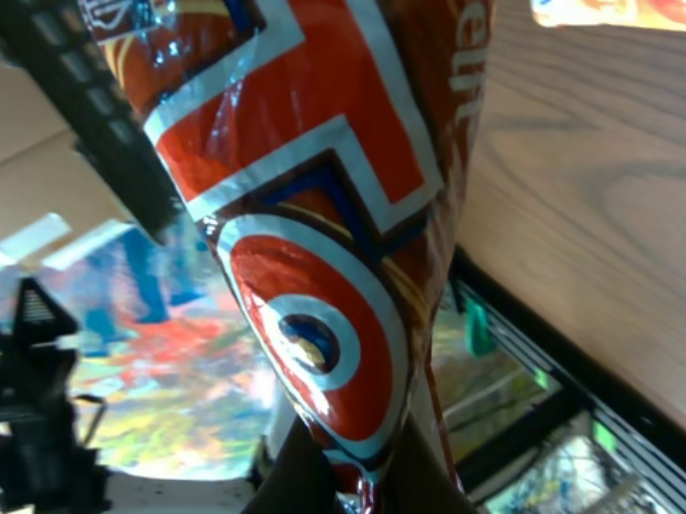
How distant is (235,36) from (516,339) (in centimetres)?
40.9

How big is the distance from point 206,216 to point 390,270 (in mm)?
27

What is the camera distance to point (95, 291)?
3.370 feet

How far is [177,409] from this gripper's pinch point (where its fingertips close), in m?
1.365

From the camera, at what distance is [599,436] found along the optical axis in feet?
1.200

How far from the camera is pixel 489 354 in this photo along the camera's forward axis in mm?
484

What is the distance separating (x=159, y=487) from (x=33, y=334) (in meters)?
0.234

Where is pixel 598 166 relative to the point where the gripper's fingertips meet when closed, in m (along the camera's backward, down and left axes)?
(-0.149, -0.083, -0.135)

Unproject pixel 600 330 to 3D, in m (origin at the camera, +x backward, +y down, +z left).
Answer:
(-0.320, 0.051, -0.179)

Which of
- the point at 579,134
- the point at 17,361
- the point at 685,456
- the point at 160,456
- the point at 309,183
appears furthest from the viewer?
the point at 160,456

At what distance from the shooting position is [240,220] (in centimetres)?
6.2

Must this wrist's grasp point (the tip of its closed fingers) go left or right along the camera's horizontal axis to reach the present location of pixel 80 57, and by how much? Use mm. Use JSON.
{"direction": "left", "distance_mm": 240}

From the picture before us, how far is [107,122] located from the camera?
458 mm

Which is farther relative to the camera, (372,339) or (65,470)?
(65,470)

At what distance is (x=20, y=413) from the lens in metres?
0.402

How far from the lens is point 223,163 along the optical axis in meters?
0.061

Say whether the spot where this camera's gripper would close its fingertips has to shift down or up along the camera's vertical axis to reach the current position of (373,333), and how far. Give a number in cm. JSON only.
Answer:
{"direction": "up", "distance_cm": 2.4}

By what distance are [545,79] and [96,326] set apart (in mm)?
1099

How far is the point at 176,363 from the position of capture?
1227mm

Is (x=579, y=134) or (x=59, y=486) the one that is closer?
(x=579, y=134)

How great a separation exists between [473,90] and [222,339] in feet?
4.123

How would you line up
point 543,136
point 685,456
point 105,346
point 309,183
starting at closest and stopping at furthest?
point 309,183
point 543,136
point 685,456
point 105,346

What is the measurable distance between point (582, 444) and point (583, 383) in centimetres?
7.0

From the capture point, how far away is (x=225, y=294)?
1187mm

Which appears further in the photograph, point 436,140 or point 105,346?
point 105,346

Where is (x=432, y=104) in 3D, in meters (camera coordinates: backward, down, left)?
(-0.064, -0.021, -0.012)

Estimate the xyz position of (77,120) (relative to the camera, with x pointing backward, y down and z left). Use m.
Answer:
(-0.438, -0.130, 0.252)
